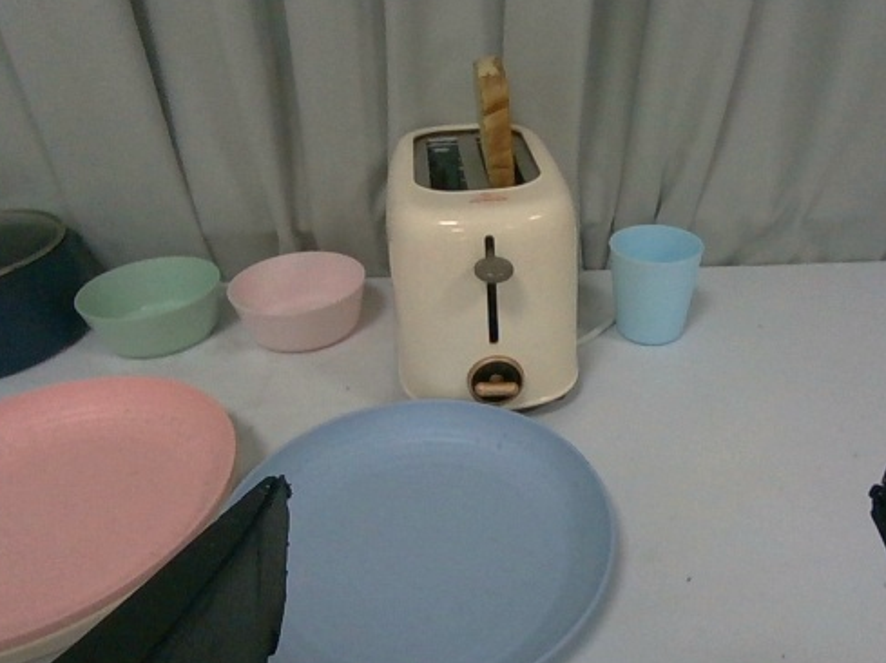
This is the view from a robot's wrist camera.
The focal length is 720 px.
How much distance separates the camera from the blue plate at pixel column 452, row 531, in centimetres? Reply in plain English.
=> Maybe 43.6 cm.
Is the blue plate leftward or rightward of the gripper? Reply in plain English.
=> Left, that's it.
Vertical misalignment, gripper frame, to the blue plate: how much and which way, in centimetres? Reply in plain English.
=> 26.0 cm down in the wrist view.
